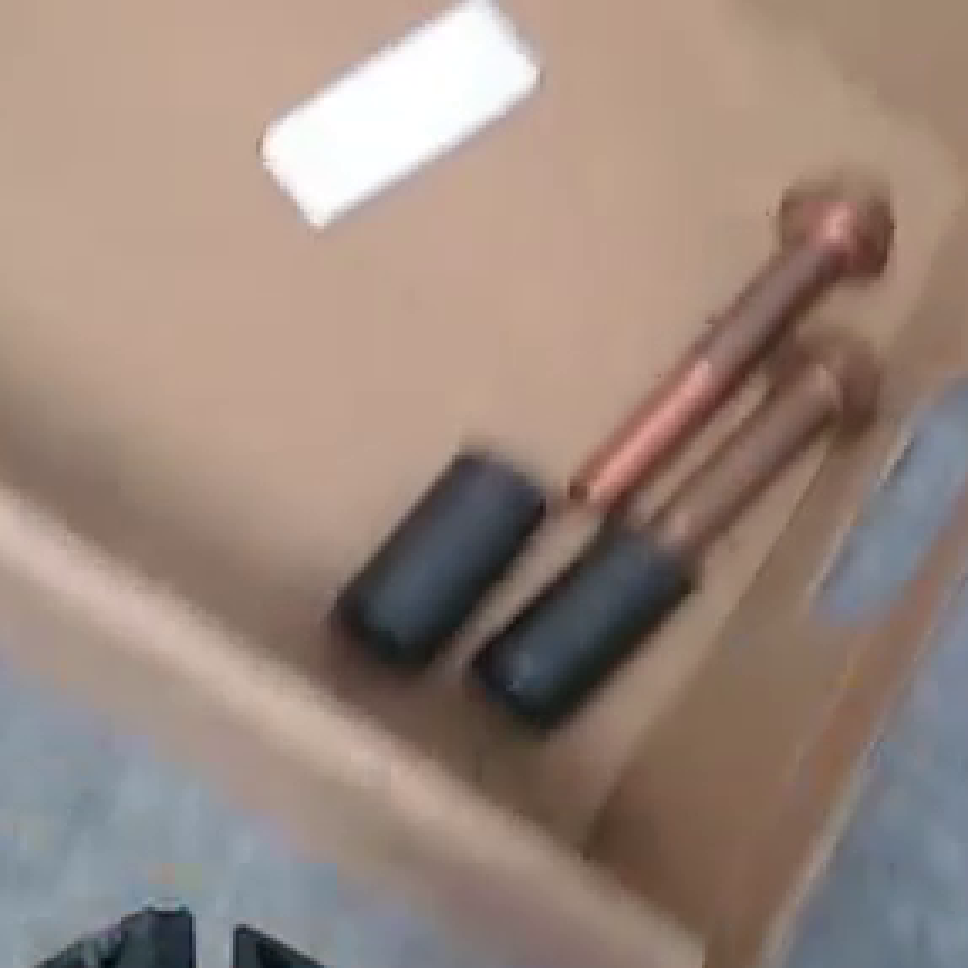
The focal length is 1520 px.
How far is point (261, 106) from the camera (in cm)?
25.6
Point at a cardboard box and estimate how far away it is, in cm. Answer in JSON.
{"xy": [52, 615], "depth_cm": 18.5}
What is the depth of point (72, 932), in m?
0.230
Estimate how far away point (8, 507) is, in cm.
17.0
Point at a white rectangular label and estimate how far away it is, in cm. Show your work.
Position in the image: (403, 112)
Opposite edges: (366, 58), (431, 161)
Size in pixels = √((431 − 366)² + (161 − 58)²) = 122 px
Actual size ≈ 2.1 cm
Depth = focal length × actual size ÷ size in pixels = 1520 × 2.1 ÷ 122 = 26.2 cm
